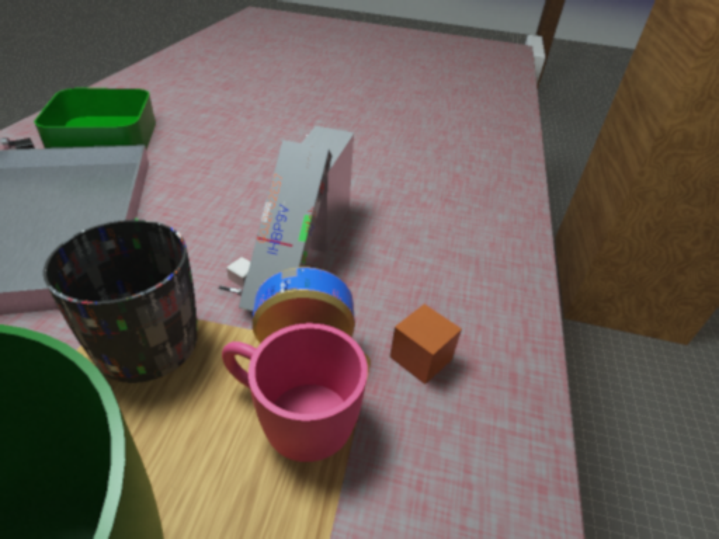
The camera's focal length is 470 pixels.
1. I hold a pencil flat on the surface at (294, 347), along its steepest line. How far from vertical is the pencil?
2°.
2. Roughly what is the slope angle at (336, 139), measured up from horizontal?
0°.
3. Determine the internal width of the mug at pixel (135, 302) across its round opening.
9.5 centimeters.
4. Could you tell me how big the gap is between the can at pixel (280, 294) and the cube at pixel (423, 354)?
3.4 centimeters.
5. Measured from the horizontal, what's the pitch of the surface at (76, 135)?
90°.
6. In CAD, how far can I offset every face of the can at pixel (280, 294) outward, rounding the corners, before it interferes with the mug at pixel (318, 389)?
1.4 centimeters.
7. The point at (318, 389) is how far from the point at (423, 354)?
9.2 centimeters.
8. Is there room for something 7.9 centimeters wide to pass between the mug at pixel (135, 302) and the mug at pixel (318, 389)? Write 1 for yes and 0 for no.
0
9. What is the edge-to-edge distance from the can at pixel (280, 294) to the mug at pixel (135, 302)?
4.9 centimeters.
